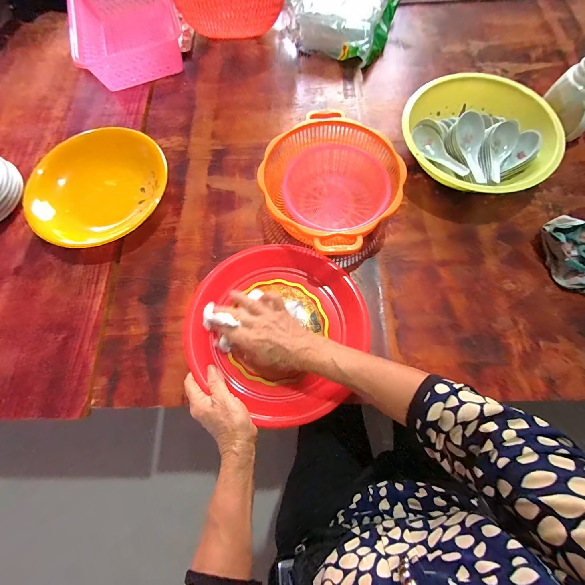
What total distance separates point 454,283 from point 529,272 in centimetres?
11.8

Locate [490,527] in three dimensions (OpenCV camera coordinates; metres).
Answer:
(0.162, 0.193, 0.236)

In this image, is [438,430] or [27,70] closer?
[438,430]

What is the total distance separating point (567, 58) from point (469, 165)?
463 millimetres

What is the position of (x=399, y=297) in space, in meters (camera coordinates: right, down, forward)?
(0.169, 0.007, 0.453)

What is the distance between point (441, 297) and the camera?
0.445 m

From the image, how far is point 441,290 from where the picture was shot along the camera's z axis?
1.474 feet

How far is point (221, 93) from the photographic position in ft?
1.980

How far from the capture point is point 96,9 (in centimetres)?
66.0

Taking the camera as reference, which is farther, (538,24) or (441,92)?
(538,24)

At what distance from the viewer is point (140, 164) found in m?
0.530

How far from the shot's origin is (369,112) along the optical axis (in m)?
0.582

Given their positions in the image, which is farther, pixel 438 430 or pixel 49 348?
pixel 49 348

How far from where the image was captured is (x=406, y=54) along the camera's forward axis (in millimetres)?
641

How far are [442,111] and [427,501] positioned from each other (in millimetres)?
650

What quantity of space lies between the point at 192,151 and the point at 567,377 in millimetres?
722

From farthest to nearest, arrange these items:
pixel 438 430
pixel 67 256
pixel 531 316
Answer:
1. pixel 67 256
2. pixel 531 316
3. pixel 438 430

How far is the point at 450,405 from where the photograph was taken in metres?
0.274

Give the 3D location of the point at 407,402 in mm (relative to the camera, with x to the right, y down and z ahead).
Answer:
(119, 114, 298)

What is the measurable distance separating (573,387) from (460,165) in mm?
365

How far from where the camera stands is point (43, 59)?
2.143 feet

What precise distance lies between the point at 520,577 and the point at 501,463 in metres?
0.068

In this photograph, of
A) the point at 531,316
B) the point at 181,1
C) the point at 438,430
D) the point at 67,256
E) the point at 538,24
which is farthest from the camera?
the point at 538,24
